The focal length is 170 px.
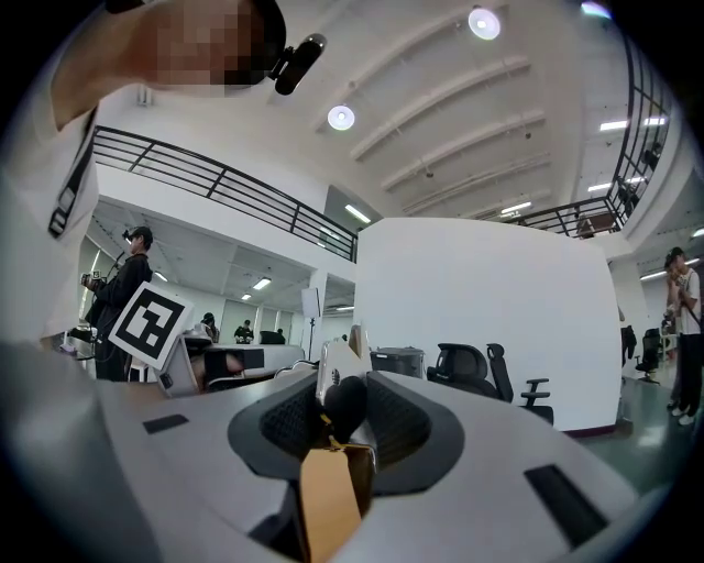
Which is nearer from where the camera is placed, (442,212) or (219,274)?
(219,274)

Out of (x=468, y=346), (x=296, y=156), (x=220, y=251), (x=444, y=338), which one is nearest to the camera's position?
(x=468, y=346)

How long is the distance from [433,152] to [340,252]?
454.9cm

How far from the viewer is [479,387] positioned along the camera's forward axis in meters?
0.545

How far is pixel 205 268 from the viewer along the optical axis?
3.363m

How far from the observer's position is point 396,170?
5.137 meters

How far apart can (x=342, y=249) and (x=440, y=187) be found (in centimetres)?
495.1

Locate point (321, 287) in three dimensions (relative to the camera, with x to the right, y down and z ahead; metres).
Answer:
(-0.523, 0.046, 3.061)

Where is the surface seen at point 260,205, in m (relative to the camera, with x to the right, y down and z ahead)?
(-1.665, -1.487, 2.710)

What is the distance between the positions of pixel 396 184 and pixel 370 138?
82.66 inches

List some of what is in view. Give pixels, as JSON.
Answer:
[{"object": "clip", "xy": [347, 405]}]

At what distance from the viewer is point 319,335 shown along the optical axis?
2614mm

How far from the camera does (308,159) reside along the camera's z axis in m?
3.682

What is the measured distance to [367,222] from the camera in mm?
6370

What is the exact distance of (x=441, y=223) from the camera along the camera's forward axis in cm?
263.9

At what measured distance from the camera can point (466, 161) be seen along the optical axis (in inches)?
164.44

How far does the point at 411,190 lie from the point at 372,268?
457.4 centimetres

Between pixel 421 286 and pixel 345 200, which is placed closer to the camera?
pixel 421 286
